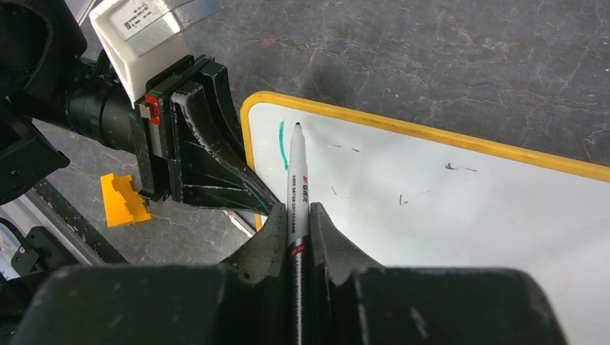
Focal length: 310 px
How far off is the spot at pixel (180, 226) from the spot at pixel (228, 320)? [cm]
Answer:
37.6 centimeters
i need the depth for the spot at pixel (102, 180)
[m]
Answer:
0.379 meters
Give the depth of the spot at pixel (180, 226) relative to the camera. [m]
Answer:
0.386 meters
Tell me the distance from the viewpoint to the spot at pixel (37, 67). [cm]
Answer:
18.4 centimeters
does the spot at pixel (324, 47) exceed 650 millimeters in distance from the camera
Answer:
no
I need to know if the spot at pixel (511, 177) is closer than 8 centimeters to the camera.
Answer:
no
